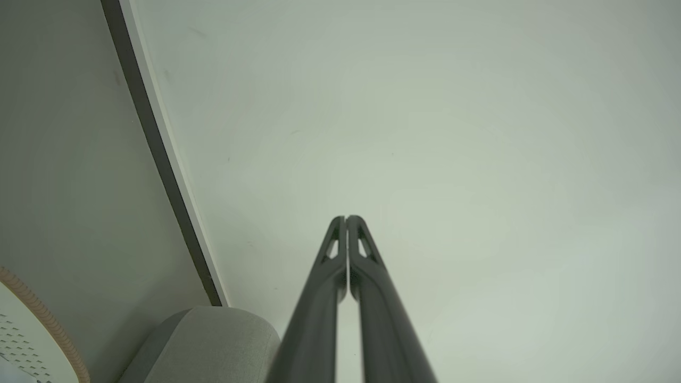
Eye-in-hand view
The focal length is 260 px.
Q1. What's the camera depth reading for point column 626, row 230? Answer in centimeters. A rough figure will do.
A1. 70 centimeters

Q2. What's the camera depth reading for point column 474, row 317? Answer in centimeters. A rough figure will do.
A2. 93 centimeters

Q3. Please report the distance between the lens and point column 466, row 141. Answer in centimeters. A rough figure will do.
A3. 61 centimeters

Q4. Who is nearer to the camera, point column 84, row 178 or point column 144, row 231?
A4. point column 84, row 178

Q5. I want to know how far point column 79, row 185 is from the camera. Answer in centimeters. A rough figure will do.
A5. 47 centimeters

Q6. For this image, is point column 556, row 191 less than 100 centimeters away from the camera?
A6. yes

